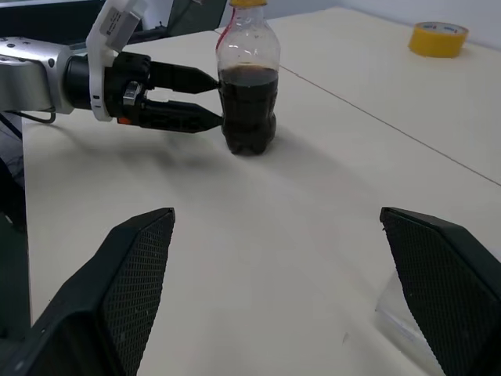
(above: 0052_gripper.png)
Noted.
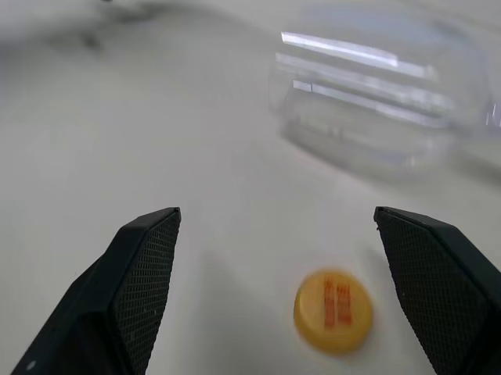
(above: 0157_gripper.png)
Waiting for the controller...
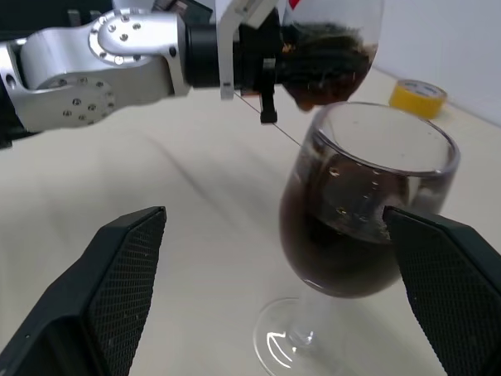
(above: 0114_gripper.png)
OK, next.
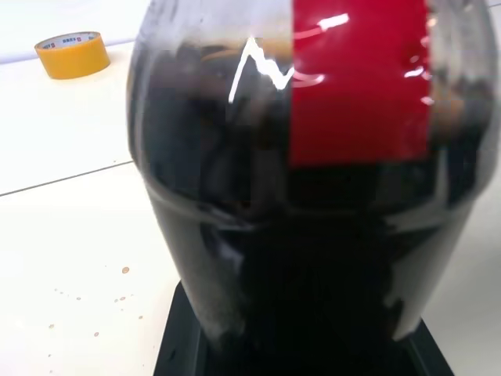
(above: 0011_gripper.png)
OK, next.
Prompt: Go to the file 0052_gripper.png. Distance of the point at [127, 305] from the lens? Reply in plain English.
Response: Roughly 6.5 centimetres.

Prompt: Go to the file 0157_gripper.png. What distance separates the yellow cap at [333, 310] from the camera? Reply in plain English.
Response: Somewhere near 12.4 centimetres.

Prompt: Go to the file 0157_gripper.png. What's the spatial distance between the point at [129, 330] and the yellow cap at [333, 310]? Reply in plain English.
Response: 8.7 centimetres

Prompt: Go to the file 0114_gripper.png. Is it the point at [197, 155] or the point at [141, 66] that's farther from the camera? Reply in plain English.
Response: The point at [197, 155] is further away.

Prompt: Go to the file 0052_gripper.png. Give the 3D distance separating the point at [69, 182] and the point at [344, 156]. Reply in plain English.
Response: It comes to 29.1 centimetres.

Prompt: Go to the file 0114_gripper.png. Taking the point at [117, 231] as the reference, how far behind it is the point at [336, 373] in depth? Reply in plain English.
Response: Just about 15.8 centimetres.

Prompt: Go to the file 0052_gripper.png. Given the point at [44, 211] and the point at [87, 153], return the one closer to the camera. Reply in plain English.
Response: The closer one is the point at [44, 211].

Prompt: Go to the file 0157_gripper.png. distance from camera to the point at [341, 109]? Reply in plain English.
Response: Approximately 21.5 centimetres.

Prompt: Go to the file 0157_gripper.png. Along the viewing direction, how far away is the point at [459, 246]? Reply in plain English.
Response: It's about 6.8 centimetres away.

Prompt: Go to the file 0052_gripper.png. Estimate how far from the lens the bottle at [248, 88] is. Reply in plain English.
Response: It's roughly 28.5 centimetres from the lens.

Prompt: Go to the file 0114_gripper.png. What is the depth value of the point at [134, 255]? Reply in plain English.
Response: The depth is 7.7 centimetres.

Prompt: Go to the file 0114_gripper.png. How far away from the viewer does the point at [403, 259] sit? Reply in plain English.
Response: Roughly 9.5 centimetres from the viewpoint.

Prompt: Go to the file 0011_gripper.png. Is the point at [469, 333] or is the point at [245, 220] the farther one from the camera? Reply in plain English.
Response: The point at [469, 333] is further away.

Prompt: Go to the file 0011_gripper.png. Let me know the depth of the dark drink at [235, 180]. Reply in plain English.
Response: It's 9.6 centimetres away.

